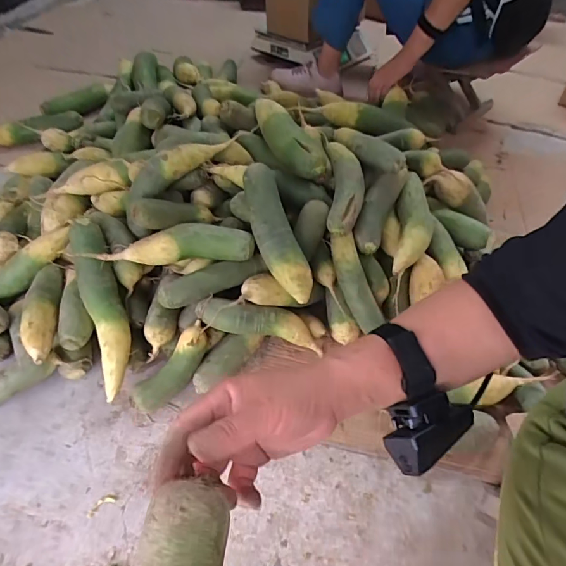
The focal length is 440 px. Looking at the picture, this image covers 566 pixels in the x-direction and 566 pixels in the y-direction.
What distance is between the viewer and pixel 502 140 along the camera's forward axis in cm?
131.4

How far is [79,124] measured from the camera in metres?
1.223

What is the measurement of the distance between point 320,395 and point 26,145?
1251 mm

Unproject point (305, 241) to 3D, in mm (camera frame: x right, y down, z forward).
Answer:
(40, -74, 780)

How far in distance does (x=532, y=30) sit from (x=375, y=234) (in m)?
0.856

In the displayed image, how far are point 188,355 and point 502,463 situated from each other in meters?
0.521

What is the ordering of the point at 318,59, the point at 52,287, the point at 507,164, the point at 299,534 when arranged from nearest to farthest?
the point at 299,534, the point at 52,287, the point at 507,164, the point at 318,59

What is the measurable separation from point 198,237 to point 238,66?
47.33 inches

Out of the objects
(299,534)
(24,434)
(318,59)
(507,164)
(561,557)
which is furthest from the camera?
(318,59)

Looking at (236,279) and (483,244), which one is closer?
(236,279)

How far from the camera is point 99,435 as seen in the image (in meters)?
0.699

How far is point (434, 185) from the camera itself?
0.902 meters

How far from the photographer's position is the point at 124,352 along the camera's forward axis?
707 mm

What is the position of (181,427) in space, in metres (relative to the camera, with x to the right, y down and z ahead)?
(-0.066, 0.093, 0.284)

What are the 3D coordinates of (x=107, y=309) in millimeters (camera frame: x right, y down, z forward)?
(-281, 43, 705)

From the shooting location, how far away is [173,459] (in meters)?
0.273

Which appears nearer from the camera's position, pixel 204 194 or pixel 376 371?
pixel 376 371

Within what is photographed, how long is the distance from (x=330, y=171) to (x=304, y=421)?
0.643 meters

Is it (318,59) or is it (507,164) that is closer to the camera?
(507,164)

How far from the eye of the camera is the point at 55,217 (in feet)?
2.783

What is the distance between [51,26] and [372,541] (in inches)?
87.19

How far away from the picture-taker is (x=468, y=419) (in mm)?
342

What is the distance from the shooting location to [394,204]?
0.821 metres
